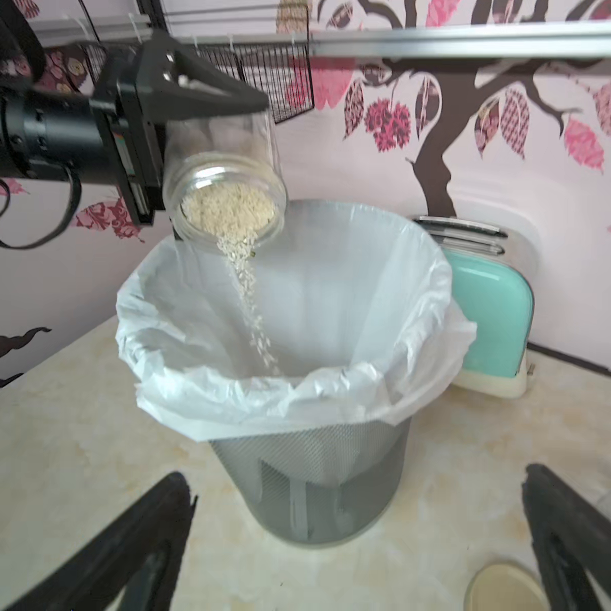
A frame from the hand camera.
Query: Is the teal toaster outside the sphere of radius 30 cm centered on the gripper fingertips?
Result: yes
Query: Is the white bin liner positioned on the left of my jaws?
Result: no
Query: Does a forward translation of 40 cm leave the gripper's fingertips short of the point level with the white bin liner?
Result: no
